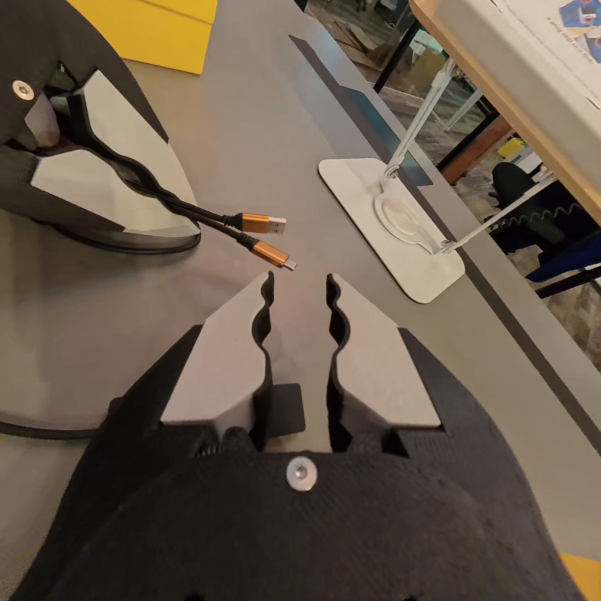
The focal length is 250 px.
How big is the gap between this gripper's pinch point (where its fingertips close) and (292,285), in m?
0.073

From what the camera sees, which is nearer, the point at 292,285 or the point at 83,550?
the point at 83,550

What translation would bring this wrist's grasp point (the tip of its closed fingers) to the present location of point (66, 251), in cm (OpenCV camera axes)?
(-14.6, -1.6, 0.4)

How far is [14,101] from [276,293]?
6.42 inches

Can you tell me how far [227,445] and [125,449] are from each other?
0.023m

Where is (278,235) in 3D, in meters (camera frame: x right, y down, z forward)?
(-0.021, -0.062, 0.244)

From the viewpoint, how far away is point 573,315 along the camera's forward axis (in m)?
2.482

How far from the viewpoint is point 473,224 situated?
475mm

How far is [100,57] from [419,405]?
0.195 m

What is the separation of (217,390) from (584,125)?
278mm

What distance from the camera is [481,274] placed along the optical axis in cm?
40.1

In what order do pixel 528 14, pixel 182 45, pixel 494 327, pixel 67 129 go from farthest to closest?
pixel 494 327 > pixel 182 45 > pixel 528 14 > pixel 67 129

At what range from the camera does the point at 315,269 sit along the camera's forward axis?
0.246m

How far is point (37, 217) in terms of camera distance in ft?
0.372

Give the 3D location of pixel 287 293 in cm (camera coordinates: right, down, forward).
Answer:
(-1.2, -0.6, 21.8)

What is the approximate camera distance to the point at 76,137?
12.7 centimetres

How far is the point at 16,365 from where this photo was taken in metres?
0.125

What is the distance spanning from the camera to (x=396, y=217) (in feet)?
1.107

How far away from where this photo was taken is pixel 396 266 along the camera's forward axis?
0.987 ft

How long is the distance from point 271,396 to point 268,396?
90 mm

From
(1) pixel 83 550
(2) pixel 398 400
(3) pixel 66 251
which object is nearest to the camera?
(1) pixel 83 550

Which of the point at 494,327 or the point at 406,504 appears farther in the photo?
the point at 494,327

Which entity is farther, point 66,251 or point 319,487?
point 66,251

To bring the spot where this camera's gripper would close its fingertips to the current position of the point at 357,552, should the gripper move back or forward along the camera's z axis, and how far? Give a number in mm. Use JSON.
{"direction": "back", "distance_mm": 112}

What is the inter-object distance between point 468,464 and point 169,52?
0.402 m

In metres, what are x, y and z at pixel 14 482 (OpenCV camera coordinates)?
(-0.124, 0.079, 0.109)

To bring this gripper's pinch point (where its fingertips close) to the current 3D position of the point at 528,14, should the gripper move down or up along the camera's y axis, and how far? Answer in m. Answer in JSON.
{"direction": "up", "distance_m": 0.203}
